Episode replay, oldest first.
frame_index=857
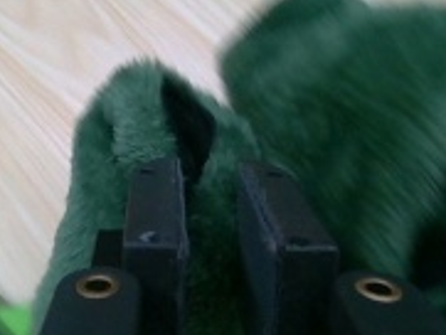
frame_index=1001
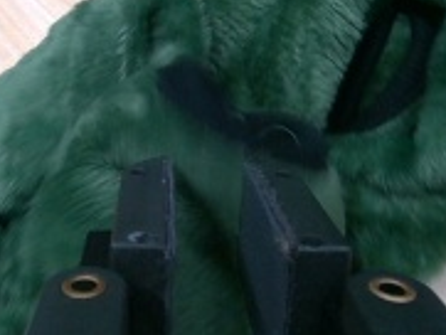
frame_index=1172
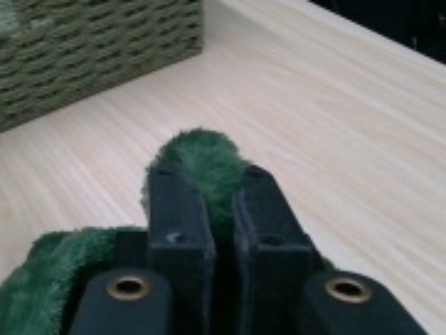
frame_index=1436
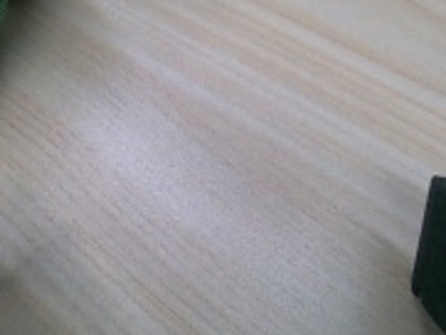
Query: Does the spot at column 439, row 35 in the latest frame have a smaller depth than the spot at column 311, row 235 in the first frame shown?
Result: no
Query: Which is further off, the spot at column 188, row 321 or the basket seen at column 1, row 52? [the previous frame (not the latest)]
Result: basket seen at column 1, row 52
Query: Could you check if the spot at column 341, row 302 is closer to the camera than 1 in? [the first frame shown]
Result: no
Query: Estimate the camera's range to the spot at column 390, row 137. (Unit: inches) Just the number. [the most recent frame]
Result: 4.9
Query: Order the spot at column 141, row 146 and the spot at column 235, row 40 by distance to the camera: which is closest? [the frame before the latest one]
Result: spot at column 141, row 146
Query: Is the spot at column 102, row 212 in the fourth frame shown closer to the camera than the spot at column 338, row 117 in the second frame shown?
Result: yes
